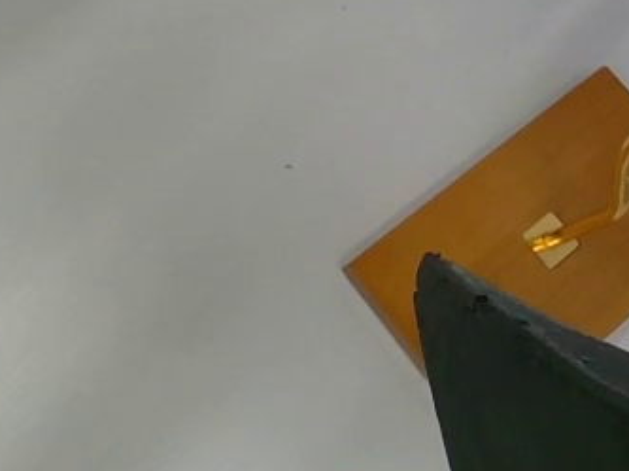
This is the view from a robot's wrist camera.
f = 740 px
[INFO] closest between the spot at (563, 72) and the spot at (48, 61): The spot at (48, 61)
[INFO] depth at the spot at (240, 173): 44.1 cm
[INFO] the spot at (297, 265) / the spot at (563, 72) distance: 21.9 cm
[INFO] camera-nearest of the spot at (544, 19) and the spot at (503, 335): The spot at (503, 335)
[INFO] the spot at (65, 59) distance from viewpoint: 43.2 cm
[INFO] camera-to-spot at (297, 265) distance: 43.8 cm
